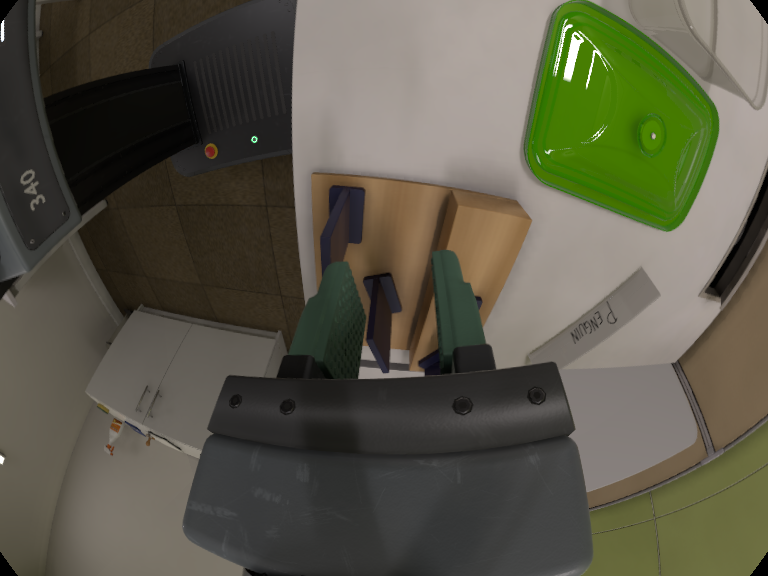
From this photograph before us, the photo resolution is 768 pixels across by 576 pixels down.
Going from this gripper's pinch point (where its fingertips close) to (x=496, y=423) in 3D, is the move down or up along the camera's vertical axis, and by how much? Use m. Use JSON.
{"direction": "down", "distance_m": 0.029}

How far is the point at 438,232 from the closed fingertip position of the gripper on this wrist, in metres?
0.118

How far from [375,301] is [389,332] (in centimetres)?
4.3

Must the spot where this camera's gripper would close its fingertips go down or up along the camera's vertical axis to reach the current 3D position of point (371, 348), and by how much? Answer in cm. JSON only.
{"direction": "down", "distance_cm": 4.7}

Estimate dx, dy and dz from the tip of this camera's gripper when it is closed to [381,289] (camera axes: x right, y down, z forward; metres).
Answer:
(-0.008, 0.001, 0.130)

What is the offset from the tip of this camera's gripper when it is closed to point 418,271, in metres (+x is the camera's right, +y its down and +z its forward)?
(0.027, -0.015, 0.129)

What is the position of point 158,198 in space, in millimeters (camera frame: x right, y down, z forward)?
(-1077, -427, 989)

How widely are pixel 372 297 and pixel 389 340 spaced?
4.7 cm

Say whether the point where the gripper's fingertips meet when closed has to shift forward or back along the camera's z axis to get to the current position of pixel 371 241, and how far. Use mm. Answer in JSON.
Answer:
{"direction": "forward", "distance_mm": 110}

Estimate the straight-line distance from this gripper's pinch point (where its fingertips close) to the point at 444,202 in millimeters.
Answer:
114

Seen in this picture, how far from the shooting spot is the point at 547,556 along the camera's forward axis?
28 mm

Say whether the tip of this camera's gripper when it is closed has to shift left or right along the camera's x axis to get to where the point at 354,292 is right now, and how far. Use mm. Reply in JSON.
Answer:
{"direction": "left", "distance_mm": 19}

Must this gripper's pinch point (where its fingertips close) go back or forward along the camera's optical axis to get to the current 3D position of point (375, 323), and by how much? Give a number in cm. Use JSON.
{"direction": "forward", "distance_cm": 9.0}

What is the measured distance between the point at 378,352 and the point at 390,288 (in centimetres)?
7.2

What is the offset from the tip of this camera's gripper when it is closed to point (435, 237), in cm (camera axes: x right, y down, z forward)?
(3.9, -4.3, 10.4)

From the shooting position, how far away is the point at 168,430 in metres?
0.965

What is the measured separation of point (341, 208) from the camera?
0.177 meters

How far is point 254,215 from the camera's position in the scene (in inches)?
41.78

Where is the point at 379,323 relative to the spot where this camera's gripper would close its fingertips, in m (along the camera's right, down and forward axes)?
(-0.009, 0.030, 0.102)

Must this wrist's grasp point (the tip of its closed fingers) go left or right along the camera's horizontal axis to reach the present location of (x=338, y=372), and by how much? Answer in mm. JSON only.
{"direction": "left", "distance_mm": 22}
